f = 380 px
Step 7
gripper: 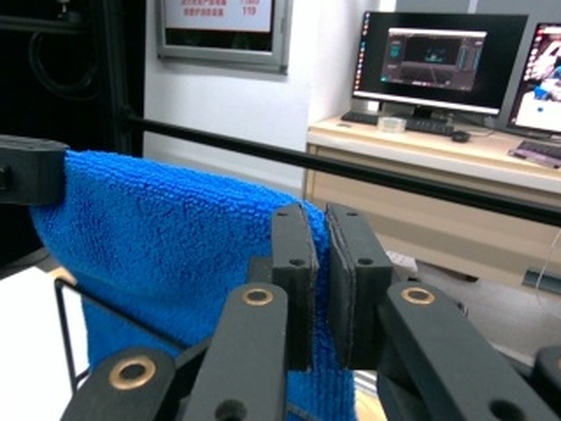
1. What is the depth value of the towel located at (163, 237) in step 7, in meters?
0.14 metres
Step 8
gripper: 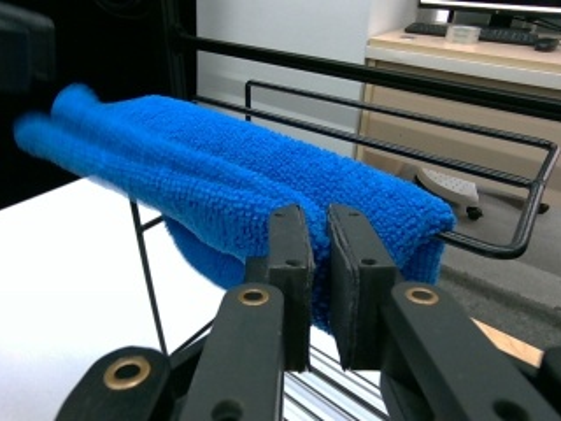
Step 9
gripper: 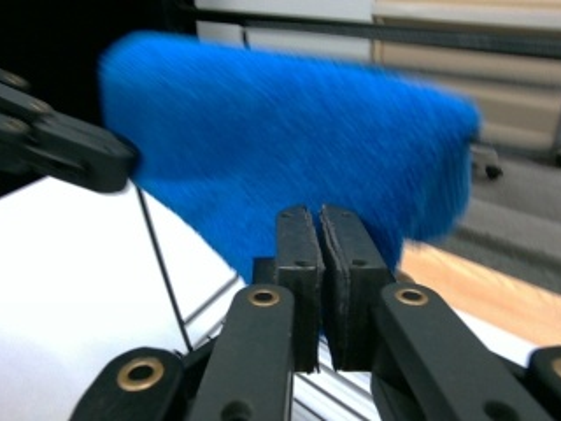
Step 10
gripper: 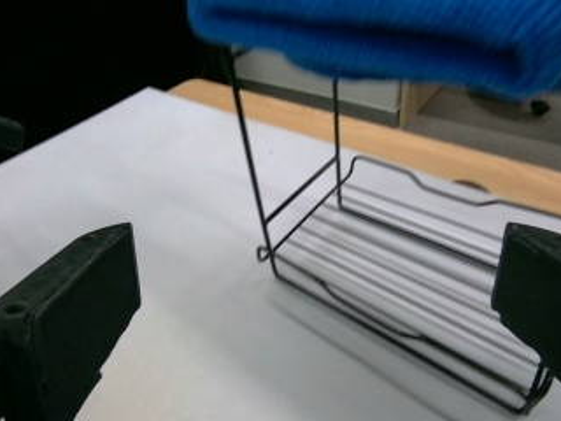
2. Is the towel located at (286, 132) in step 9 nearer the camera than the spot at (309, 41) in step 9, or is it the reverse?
the towel located at (286, 132) in step 9
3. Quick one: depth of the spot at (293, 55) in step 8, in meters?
1.17 metres
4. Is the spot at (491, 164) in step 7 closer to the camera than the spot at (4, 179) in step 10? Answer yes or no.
no
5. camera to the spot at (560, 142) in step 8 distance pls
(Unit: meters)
1.12 metres
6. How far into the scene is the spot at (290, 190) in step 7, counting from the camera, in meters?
1.52 metres
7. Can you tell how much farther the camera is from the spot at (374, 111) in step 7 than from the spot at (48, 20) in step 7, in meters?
0.47 metres
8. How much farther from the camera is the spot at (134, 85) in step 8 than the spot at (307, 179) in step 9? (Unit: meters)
1.44 metres
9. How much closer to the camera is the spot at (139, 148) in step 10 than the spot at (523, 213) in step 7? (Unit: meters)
0.34 metres
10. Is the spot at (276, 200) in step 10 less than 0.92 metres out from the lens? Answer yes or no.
yes
